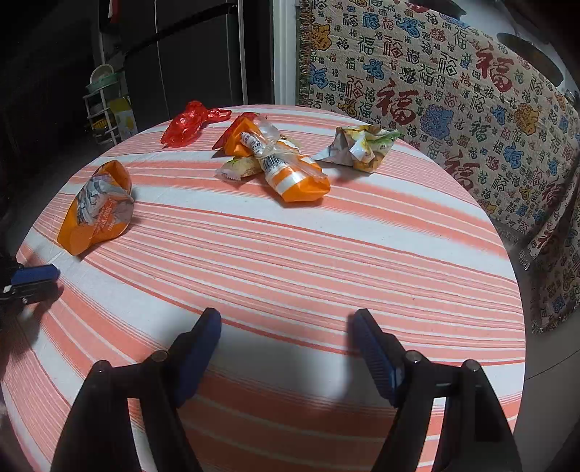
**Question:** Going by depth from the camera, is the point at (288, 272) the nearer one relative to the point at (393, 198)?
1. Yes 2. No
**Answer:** 1.

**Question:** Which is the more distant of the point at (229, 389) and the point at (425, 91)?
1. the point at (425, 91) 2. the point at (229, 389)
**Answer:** 1.

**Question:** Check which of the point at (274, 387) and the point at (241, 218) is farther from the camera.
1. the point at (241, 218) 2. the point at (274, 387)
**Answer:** 1.

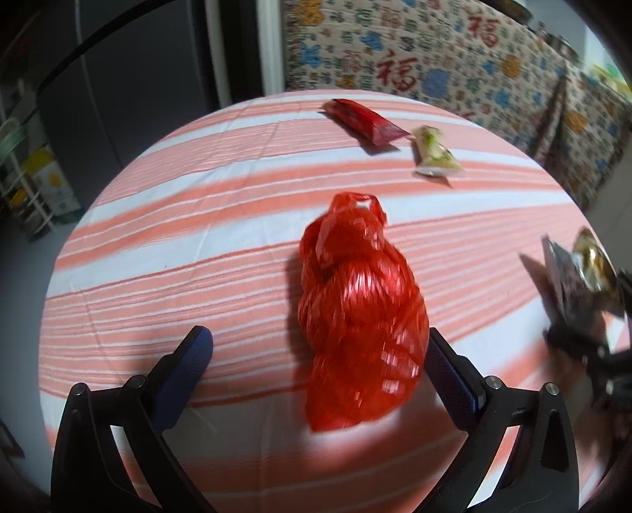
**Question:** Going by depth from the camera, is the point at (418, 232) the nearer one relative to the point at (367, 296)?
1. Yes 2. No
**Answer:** 2.

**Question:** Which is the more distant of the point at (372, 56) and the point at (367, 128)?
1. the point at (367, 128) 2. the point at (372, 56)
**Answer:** 2.

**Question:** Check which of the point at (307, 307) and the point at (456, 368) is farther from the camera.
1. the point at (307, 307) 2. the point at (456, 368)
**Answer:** 1.

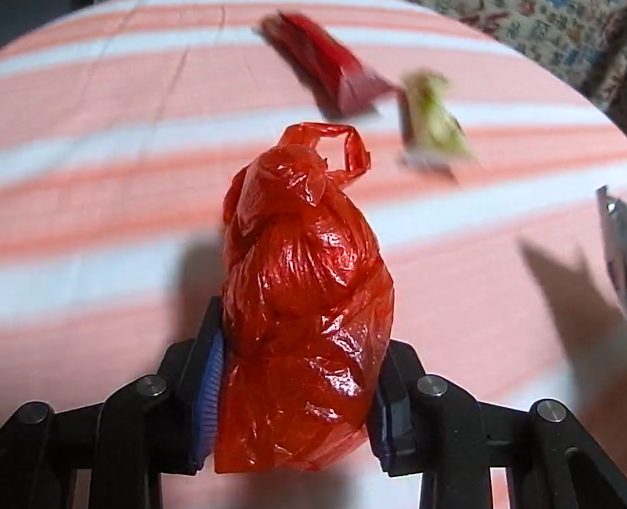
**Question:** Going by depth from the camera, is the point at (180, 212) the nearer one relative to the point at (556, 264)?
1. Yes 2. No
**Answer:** 1.

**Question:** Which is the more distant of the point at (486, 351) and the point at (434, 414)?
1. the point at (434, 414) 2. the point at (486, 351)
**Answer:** 2.

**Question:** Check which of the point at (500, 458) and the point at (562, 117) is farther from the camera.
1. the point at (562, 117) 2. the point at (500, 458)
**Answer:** 1.

